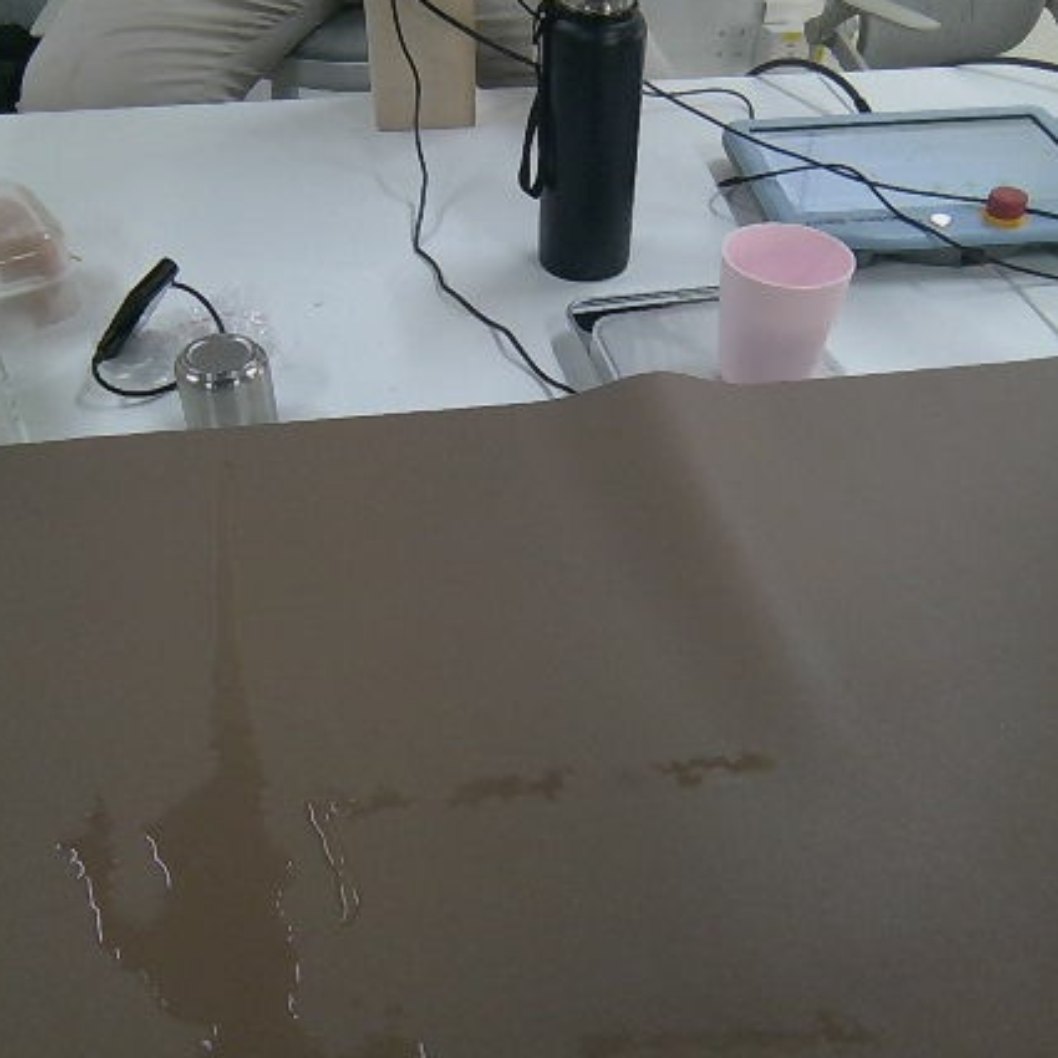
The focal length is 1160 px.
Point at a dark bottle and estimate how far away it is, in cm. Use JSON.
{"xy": [591, 133], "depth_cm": 80.7}
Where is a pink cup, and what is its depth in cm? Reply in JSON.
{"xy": [782, 304], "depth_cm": 64.4}
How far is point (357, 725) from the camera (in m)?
0.43
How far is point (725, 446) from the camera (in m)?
0.56
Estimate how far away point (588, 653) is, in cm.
46.3
